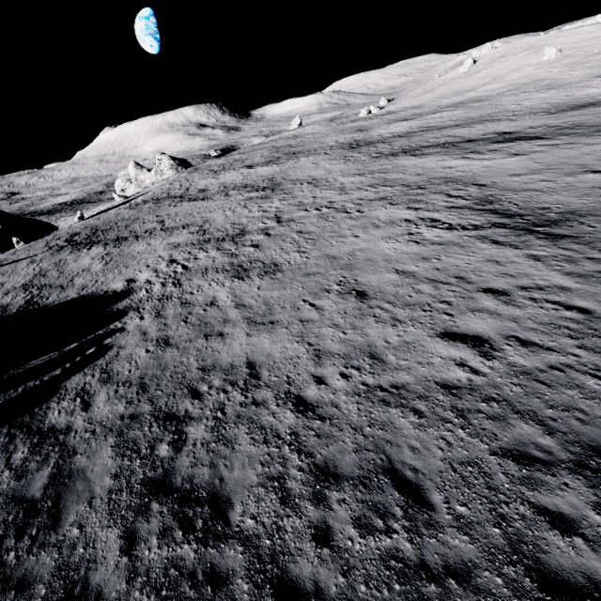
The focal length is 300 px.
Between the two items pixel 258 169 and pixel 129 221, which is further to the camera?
pixel 258 169

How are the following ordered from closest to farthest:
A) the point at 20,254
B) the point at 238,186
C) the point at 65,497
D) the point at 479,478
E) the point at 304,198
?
the point at 479,478 < the point at 65,497 < the point at 304,198 < the point at 20,254 < the point at 238,186

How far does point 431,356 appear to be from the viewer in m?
9.15

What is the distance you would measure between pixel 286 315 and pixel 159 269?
12359 millimetres

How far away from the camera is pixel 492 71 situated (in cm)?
7569

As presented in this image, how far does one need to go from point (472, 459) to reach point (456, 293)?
269 inches

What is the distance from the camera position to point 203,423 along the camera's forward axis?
8.82m

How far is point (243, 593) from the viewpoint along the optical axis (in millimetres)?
5172

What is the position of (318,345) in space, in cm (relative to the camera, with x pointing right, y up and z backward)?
(65, -159, -1073)

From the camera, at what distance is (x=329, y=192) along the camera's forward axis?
28812mm

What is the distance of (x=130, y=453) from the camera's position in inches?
330

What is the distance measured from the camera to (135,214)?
39250mm

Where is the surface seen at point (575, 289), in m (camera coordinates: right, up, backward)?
(9.44, 0.37, -10.33)

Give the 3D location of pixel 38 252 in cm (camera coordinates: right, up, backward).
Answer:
(-2676, 495, -3075)

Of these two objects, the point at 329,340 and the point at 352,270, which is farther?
the point at 352,270

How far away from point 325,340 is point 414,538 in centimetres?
629

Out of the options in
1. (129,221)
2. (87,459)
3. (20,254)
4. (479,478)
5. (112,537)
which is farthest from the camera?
(129,221)

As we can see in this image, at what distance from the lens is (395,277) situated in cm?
1357

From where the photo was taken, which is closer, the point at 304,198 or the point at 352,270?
the point at 352,270

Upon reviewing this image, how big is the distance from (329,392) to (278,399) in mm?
1538

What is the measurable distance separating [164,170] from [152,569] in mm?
88106

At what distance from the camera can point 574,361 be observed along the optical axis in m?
7.95

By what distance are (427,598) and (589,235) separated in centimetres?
1558
